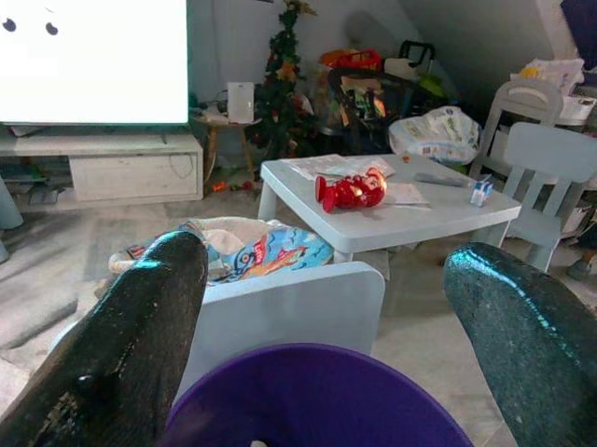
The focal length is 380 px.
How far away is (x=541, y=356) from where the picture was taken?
0.067 m

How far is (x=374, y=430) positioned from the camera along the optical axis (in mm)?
419

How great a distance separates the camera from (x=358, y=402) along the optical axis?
1.385 feet

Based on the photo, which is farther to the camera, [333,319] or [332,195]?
[332,195]

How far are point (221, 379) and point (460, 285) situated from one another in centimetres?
33.2

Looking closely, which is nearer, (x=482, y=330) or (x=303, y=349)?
(x=482, y=330)

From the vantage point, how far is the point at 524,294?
7.2cm

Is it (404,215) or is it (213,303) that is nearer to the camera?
(213,303)

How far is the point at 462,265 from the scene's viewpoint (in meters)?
0.091

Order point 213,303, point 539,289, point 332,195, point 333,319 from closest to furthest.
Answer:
point 539,289 → point 213,303 → point 333,319 → point 332,195

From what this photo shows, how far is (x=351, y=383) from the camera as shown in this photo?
42.1 cm

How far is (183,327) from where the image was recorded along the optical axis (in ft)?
0.266

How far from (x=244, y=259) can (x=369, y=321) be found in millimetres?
761

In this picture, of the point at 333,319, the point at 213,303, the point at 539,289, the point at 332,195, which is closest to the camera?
the point at 539,289

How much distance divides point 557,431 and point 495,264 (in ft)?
0.105

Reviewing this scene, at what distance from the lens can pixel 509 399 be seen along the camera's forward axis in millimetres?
76

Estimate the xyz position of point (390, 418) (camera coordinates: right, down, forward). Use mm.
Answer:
(96, 213, 403)

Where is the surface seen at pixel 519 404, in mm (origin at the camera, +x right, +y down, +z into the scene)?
(42, 36, 73)

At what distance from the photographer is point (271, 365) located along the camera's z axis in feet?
1.338

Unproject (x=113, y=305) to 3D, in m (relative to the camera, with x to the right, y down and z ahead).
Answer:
(-0.032, 0.015, 0.065)

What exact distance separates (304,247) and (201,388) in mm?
715

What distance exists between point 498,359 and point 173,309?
6.9 cm

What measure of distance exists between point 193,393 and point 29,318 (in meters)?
1.127
